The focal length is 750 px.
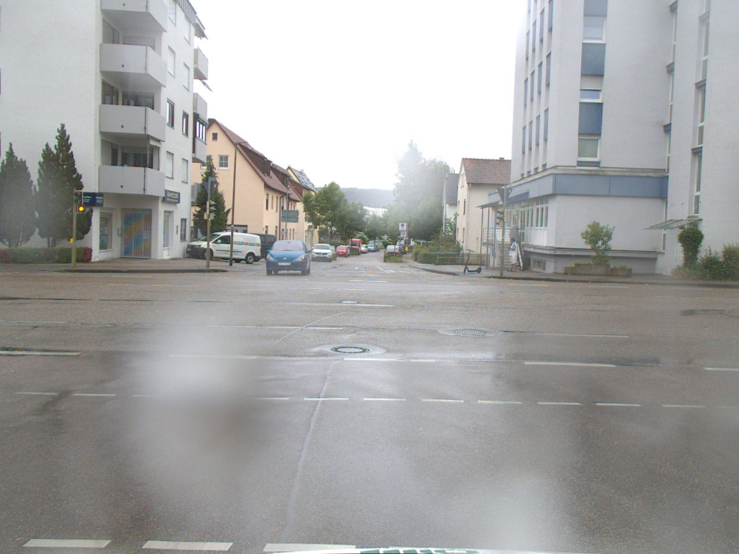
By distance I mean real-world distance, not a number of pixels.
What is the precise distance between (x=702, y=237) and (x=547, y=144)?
1152cm

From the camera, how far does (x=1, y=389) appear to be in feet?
30.9

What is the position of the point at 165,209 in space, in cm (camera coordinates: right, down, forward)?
(-1111, -349, 4079)

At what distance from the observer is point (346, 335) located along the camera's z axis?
14.7 m

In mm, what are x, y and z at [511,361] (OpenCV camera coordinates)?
(2366, 1344, 12434)

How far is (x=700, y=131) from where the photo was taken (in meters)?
33.1

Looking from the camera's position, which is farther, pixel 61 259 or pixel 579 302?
pixel 61 259

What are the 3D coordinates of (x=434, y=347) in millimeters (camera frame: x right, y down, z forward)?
(1183, 1227, 13592)

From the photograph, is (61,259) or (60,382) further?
(61,259)

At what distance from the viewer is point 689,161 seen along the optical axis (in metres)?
33.5

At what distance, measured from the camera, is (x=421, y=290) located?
24.3 meters

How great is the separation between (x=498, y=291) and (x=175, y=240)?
81.3 feet

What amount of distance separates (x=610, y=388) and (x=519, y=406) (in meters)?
2.00

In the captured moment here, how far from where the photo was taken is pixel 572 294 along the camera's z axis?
23.9 meters

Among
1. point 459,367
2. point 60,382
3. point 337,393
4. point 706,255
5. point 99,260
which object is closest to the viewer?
point 337,393

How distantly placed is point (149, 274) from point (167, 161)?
44.3 feet

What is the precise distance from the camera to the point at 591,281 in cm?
3074

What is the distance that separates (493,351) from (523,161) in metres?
35.3

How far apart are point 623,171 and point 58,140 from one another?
26.7m

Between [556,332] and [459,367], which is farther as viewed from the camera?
[556,332]

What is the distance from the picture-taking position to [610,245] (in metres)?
32.9

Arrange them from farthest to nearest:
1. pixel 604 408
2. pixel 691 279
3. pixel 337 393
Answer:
pixel 691 279 → pixel 337 393 → pixel 604 408

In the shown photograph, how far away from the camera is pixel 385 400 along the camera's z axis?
886cm
